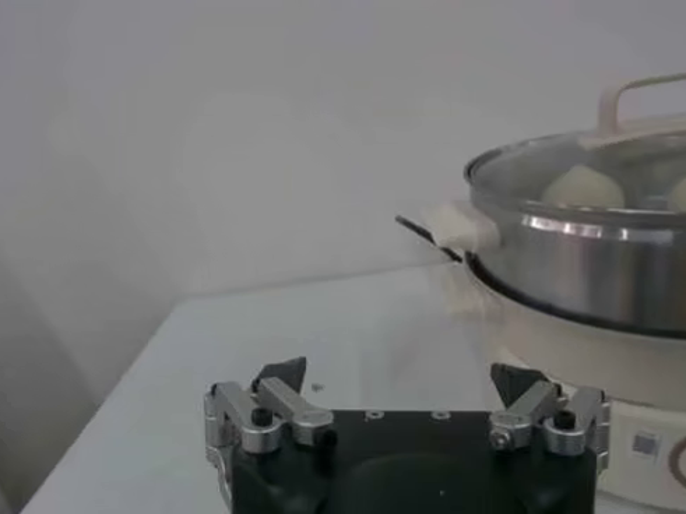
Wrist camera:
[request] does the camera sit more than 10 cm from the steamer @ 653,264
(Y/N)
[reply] Y.
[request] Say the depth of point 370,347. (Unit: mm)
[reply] 560 mm or so.
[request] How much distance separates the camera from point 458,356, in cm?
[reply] About 51.2 cm.
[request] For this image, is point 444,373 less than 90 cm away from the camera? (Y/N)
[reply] Y.
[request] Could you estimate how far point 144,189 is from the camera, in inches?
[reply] It's roughly 28.3 in from the lens.
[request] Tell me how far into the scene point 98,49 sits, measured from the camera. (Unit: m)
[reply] About 0.648 m.
